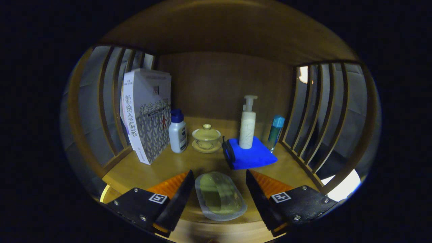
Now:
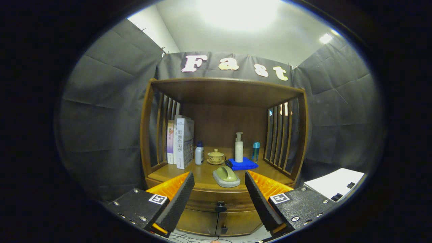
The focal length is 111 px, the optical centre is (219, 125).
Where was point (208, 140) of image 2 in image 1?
[196, 107]
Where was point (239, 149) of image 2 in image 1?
[248, 125]
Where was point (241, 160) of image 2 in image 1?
[249, 146]
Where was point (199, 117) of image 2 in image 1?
[183, 70]
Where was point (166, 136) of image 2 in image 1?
[121, 108]
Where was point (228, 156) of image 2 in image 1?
[230, 135]
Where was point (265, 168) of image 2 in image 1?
[285, 162]
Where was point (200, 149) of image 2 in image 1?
[177, 126]
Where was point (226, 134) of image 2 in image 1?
[228, 97]
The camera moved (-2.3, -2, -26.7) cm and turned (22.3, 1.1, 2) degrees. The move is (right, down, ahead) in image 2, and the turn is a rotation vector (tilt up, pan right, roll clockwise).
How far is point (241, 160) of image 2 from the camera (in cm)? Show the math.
Same point in image 1: (249, 146)
Lens distortion: too large to triangulate
Estimated depth ≈ 54.5 cm
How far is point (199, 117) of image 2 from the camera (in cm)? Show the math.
Same point in image 1: (183, 70)
Lens distortion: too large to triangulate
Estimated depth ≈ 65.1 cm
